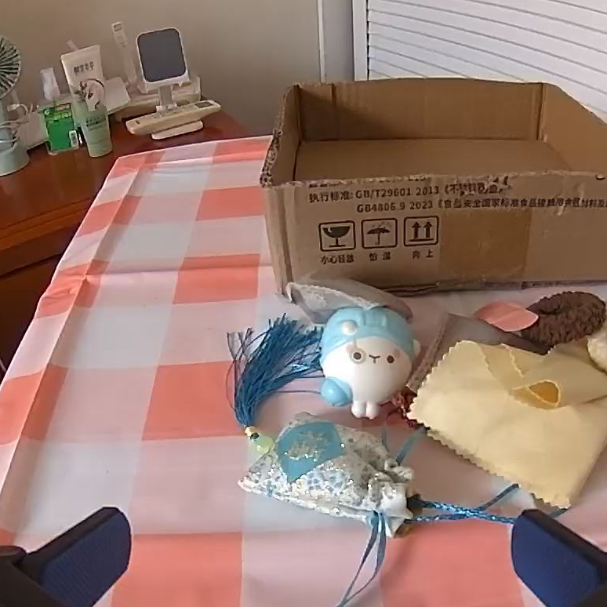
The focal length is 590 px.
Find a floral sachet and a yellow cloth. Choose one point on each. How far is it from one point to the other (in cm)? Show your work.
Floral sachet: at (324, 467), depth ≈ 24.1 cm
Yellow cloth: at (525, 416), depth ≈ 25.2 cm
Difference across the image ≈ 9.3 cm
Depth difference = 25.2 - 24.1 = 1.1 cm
Distance = √(difference across the image² + depth difference²) = √(9.3² + 1.1²) = 9.4 cm
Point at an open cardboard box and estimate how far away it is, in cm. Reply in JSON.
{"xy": [466, 230], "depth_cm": 32.9}
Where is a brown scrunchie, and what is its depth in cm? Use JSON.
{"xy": [564, 314], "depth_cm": 27.9}
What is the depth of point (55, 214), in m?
0.62
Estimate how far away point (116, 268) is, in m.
0.40
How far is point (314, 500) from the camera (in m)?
0.24
